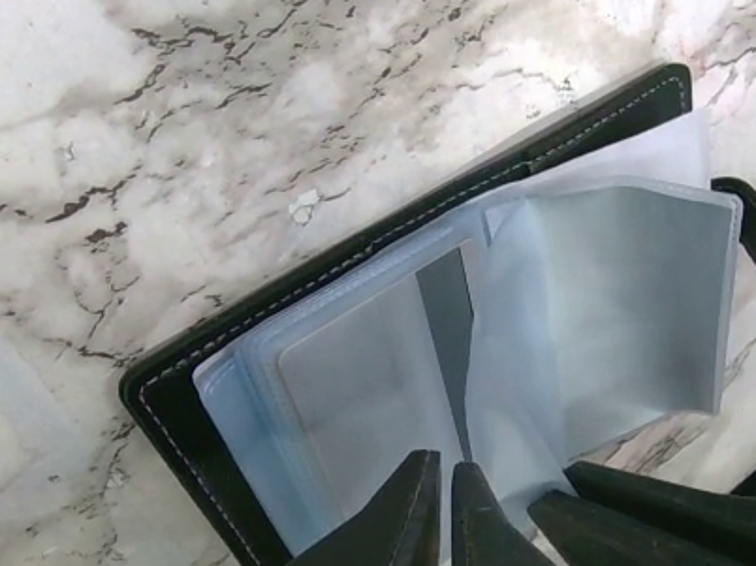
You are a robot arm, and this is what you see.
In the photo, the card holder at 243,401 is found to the left of the gripper.
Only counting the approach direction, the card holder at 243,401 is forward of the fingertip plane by 0.6 inches.
